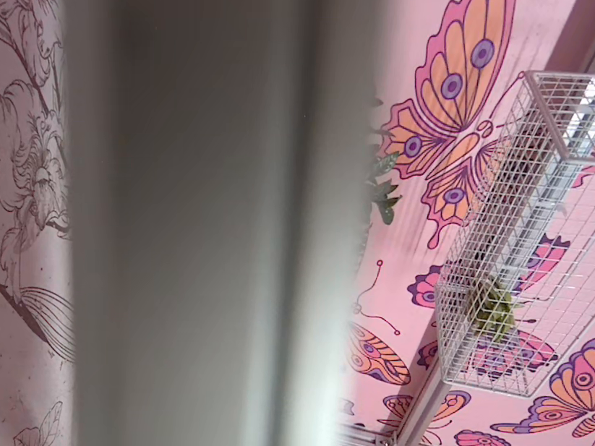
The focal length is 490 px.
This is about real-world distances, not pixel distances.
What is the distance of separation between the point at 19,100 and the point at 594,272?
0.675m

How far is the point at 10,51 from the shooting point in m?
0.217

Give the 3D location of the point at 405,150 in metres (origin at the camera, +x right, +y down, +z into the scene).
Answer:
(0.111, -0.073, 0.623)

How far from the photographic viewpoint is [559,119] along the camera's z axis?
1.868 ft

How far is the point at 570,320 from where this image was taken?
2.429 ft

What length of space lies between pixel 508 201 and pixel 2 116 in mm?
546

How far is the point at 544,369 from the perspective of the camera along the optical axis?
794 mm

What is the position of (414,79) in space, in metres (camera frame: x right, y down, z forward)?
(0.109, -0.136, 0.579)

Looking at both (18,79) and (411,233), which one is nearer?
(18,79)

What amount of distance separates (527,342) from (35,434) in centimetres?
67.9

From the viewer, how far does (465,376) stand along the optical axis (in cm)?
81.4

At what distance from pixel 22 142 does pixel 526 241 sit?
56.7 centimetres

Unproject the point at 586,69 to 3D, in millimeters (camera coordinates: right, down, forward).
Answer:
(244, -124, 550)

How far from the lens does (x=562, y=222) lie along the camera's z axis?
0.658 m

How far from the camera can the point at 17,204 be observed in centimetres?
23.3

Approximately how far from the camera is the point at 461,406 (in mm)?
856

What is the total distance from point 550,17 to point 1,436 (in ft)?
1.843

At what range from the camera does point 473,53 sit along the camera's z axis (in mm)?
562

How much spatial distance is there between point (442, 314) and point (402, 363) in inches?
6.71
